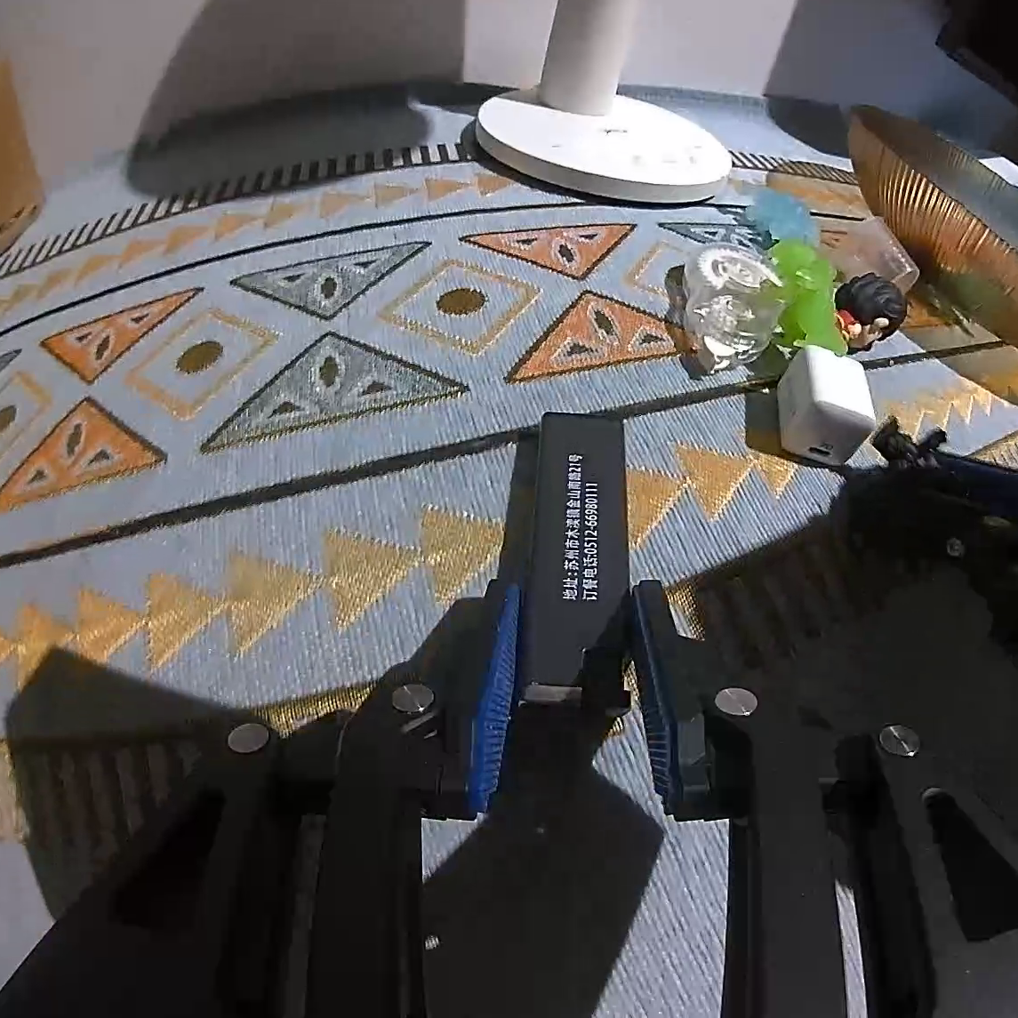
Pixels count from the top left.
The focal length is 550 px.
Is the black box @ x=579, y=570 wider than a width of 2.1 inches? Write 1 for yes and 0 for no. 0
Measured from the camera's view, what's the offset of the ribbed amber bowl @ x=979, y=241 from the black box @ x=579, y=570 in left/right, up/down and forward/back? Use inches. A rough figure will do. 8 inches right, 5 inches up, 3 inches forward.
